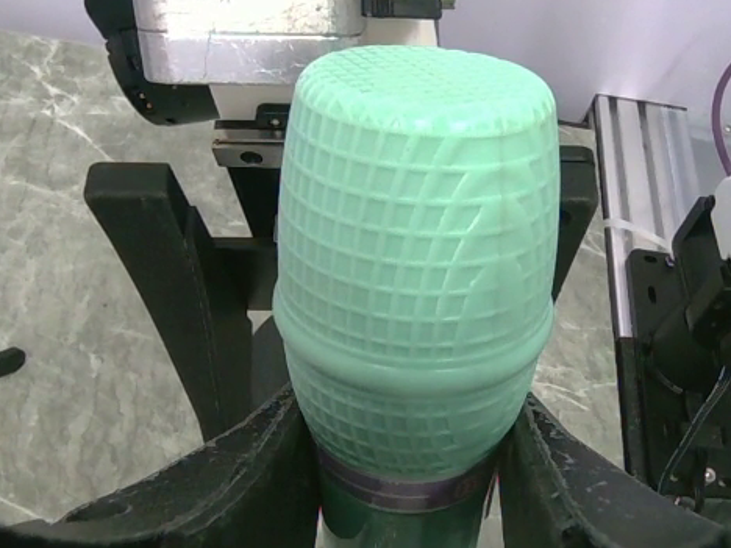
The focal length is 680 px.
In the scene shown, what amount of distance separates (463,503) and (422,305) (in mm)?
46

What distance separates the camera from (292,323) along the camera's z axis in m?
0.101

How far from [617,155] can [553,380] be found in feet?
0.830

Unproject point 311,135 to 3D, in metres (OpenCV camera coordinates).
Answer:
(-0.006, -0.017, 0.088)

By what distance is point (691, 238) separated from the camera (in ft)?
1.262

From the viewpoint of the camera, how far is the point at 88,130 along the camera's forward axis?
0.570 m

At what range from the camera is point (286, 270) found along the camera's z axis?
10.0 cm

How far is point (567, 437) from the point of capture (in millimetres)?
103

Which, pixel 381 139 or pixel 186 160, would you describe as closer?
pixel 381 139

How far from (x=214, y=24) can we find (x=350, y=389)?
0.247 ft

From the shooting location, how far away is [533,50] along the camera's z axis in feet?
2.032

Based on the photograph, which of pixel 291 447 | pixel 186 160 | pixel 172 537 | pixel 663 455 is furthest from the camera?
pixel 186 160

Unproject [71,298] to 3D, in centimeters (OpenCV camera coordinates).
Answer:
(-19.7, 1.8, 48.0)

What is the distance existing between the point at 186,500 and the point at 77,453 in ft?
1.242

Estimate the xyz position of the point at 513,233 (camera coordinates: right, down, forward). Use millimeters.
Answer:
(20, -5, 88)

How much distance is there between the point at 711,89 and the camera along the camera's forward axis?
0.625 metres

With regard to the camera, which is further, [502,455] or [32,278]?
[32,278]

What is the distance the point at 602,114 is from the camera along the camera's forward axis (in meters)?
0.640

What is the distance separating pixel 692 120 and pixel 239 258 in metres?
0.568

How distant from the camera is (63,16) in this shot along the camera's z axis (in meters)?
0.642

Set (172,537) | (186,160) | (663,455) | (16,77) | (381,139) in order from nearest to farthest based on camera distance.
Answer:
(172,537)
(381,139)
(663,455)
(186,160)
(16,77)

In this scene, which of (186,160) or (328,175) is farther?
(186,160)

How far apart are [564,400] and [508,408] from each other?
1.238ft
